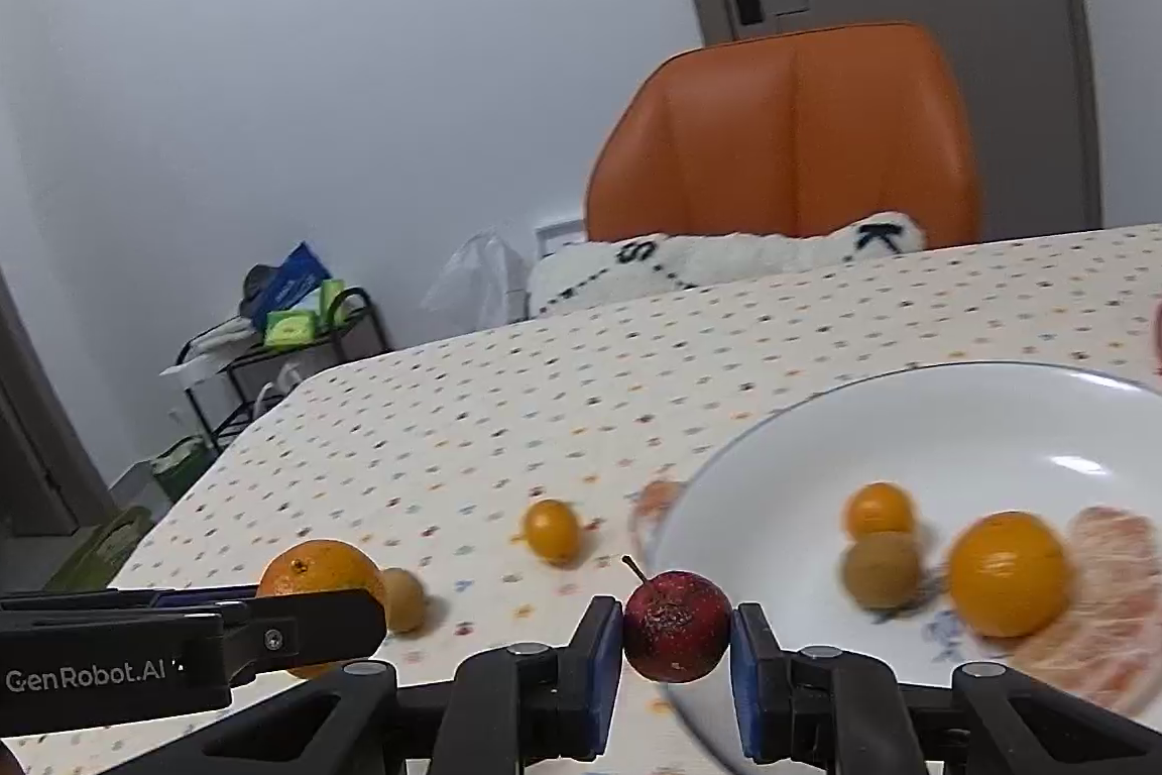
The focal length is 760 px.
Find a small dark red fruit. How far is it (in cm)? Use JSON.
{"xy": [676, 625], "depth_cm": 12.9}
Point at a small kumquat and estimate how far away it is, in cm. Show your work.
Pixel: (880, 509)
Endpoints: (844, 515), (912, 504)
Size in pixels = sqrt((912 - 844)^2 + (515 - 504)^2) = 69 px
Physical size ≈ 2.4 cm
Distance from the camera = focal length * physical size / size in pixels = 760 * 2.4 / 69 = 26.4 cm
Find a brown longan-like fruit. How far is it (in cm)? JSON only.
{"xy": [880, 569], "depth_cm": 22.7}
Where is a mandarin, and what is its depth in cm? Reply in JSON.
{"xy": [1009, 574], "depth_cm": 19.4}
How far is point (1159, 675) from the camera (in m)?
0.166
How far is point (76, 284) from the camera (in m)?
1.935
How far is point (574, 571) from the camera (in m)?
0.298
